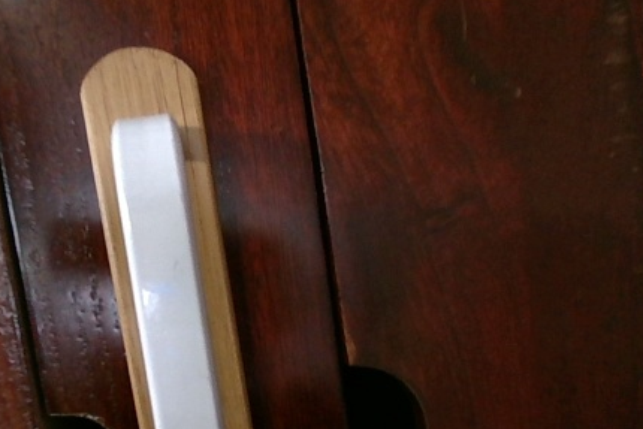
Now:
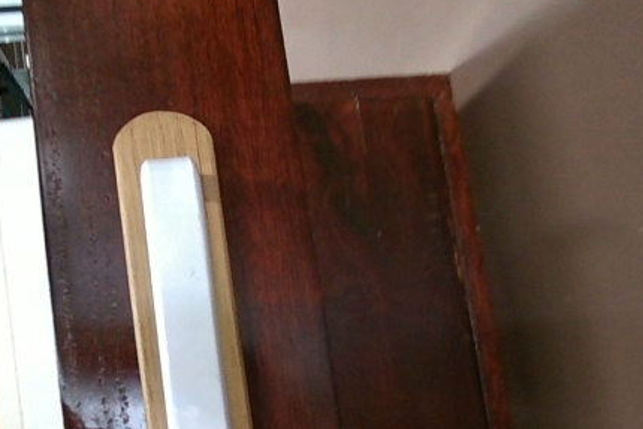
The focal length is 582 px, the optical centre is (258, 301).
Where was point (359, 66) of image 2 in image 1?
out of view
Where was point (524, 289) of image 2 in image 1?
out of view
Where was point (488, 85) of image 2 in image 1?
out of view
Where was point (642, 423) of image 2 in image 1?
out of view
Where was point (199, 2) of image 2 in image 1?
out of view
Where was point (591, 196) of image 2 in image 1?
out of view
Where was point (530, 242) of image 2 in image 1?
out of view
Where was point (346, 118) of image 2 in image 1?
out of view
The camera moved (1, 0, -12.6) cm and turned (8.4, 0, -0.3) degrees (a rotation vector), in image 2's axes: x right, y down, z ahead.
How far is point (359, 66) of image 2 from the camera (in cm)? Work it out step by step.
In image 1: out of view, so can't triangulate
Estimated depth: about 42.3 cm
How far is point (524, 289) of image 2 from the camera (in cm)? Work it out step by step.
In image 1: out of view, so can't triangulate
Estimated depth: about 26.1 cm
